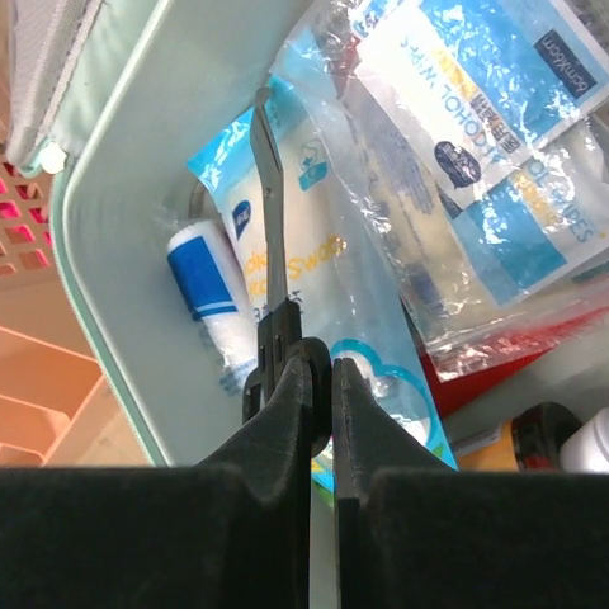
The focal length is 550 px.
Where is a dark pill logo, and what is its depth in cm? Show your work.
Location: (459, 165)
Edges: (442, 142), (472, 183)
Apparent span = sqrt((472 - 442)^2 + (183 - 142)^2) = 51 px
Physical span ≈ 1.4 cm
Depth = focal length * physical span / apparent span = 550 * 1.4 / 51 = 15.1 cm
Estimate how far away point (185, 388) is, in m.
0.252
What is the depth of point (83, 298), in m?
0.242
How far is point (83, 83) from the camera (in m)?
0.196
